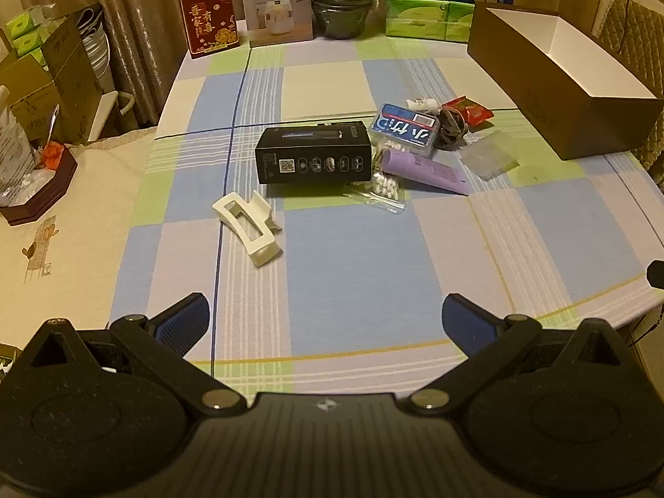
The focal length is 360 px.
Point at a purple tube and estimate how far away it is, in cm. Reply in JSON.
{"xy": [406, 165], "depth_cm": 39.8}
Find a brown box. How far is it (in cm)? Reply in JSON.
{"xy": [582, 100], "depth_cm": 37.9}
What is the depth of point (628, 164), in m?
0.447
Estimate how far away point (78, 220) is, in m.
0.764
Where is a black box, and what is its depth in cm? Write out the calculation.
Location: (326, 152)
Opposite edges: (255, 156), (370, 150)
Apparent size = √((370 - 255)² + (156 - 150)²) = 115 px
Physical size ≈ 12.5 cm
Depth = focal length × physical size / apparent size = 360 × 12.5 / 115 = 39.1 cm
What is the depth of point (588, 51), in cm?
55.1
